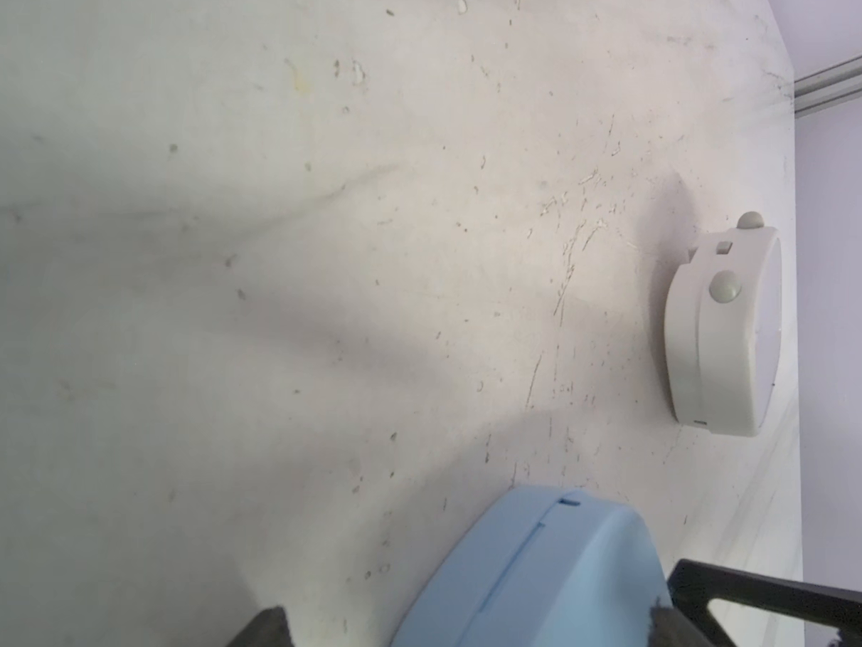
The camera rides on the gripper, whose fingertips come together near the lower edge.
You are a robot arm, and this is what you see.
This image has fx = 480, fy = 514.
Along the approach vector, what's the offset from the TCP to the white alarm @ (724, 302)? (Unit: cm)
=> About 14.4 centimetres
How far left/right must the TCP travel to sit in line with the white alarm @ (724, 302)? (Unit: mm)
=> Right 114 millimetres
